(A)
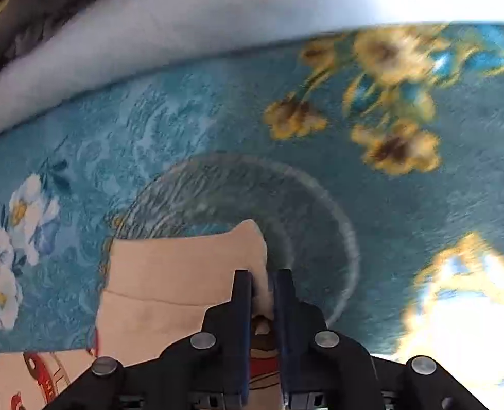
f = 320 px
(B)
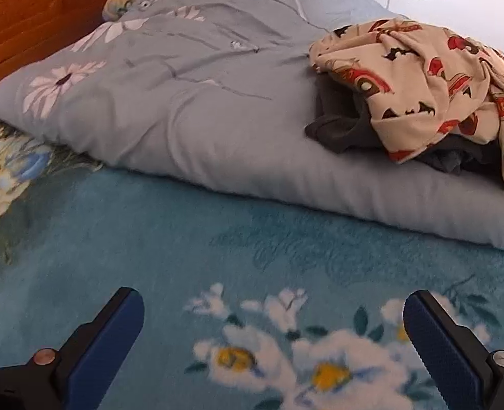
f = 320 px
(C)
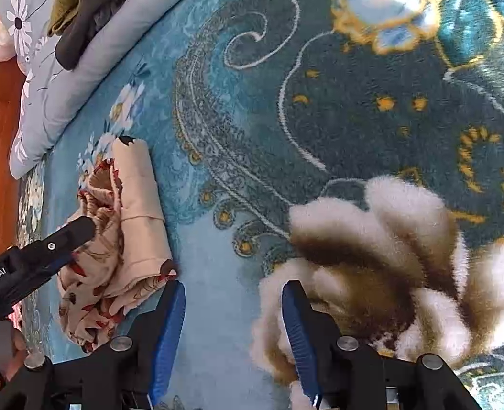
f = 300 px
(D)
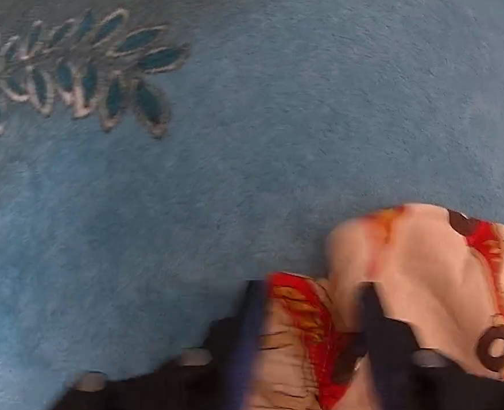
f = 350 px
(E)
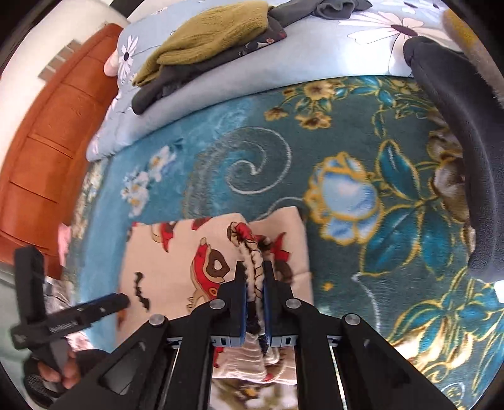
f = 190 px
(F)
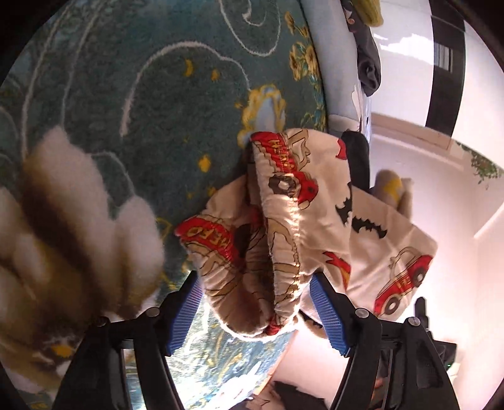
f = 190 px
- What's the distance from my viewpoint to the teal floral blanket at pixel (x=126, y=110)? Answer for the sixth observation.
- 0.062 metres.
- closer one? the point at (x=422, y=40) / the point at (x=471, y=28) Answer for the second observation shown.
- The point at (x=422, y=40).
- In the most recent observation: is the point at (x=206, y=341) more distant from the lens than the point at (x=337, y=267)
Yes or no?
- Yes.
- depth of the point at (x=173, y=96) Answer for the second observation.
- 0.313 metres.
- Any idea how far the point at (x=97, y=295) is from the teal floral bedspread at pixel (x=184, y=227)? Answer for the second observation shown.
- 0.094 metres.
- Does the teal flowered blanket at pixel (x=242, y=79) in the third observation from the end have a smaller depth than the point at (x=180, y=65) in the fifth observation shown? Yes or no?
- Yes.
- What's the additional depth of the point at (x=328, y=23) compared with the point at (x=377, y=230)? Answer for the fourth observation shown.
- 0.038 metres.
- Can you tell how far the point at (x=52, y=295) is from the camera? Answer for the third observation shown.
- 0.501 metres.
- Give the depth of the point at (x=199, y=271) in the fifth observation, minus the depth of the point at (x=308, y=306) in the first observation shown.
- 0.045 metres.
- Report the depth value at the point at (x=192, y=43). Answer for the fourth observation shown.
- 0.156 metres.
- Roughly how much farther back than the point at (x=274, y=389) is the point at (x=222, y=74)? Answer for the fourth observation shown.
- 0.031 metres.
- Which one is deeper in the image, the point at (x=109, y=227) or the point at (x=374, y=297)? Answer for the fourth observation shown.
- The point at (x=109, y=227).
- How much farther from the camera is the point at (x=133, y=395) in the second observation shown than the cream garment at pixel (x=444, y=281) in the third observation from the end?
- 0.029 metres.
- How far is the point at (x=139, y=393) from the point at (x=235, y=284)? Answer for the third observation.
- 0.132 metres.
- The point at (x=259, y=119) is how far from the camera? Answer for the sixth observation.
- 0.147 metres.
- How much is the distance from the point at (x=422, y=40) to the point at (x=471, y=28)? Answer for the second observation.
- 1.221 metres.
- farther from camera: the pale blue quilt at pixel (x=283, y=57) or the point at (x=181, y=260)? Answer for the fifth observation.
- The pale blue quilt at pixel (x=283, y=57).
